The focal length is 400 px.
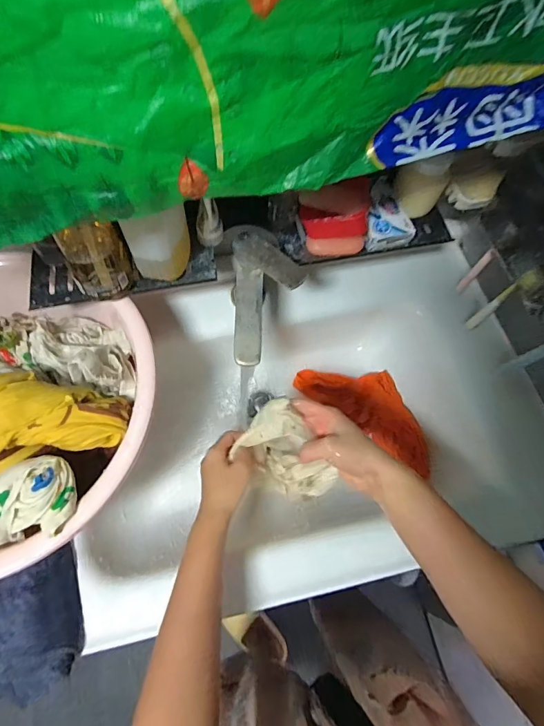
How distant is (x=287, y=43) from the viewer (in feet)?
0.695

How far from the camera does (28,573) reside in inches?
20.11

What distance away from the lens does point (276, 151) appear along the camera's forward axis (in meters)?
0.283

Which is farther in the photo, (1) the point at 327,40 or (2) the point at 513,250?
(2) the point at 513,250

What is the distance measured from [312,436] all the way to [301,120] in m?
0.338

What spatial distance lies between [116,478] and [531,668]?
404mm

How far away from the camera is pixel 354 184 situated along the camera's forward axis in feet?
1.653

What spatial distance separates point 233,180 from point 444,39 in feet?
0.554

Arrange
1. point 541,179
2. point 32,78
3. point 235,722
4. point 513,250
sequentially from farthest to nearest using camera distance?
point 235,722, point 513,250, point 541,179, point 32,78

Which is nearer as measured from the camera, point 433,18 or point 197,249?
point 433,18

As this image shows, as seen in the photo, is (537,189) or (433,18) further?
(537,189)

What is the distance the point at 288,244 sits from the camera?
21.33 inches

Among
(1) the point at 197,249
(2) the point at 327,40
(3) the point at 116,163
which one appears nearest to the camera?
(2) the point at 327,40

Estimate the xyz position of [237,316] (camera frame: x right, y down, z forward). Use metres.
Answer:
(-0.048, -0.068, 0.528)

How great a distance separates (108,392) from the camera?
50.5 cm

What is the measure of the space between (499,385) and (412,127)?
50.4 centimetres

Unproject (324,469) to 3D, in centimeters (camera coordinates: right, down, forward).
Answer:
(5.7, 11.5, 48.5)

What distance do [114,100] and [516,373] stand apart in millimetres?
687

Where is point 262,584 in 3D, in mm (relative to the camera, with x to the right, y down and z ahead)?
(-16, 268, 546)

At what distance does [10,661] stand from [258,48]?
664mm

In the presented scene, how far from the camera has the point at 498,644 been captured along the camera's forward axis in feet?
1.279

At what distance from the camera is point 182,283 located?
0.521 metres

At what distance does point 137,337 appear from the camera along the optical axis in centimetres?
49.1
